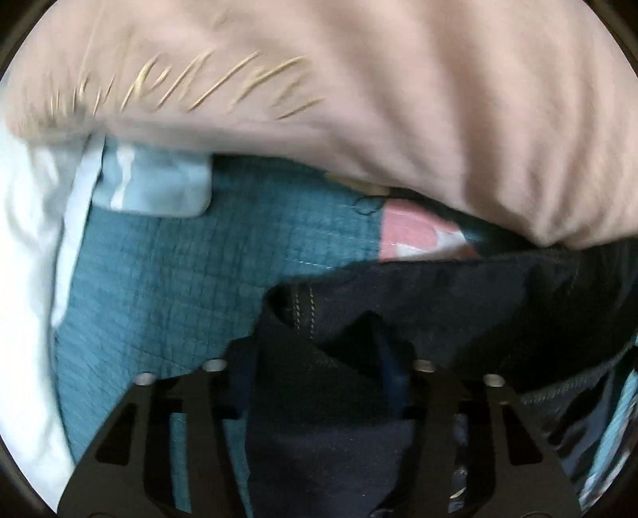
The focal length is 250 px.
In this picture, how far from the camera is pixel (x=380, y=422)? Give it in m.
It's roughly 0.07 meters from the lens.
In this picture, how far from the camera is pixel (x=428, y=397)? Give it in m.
It's roughly 0.06 meters from the lens.
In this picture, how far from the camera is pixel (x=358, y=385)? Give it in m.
It's roughly 0.08 meters from the lens.
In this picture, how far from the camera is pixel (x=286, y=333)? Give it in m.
It's roughly 0.10 meters from the lens.
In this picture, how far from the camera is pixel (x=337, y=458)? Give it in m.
It's roughly 0.07 meters from the lens.
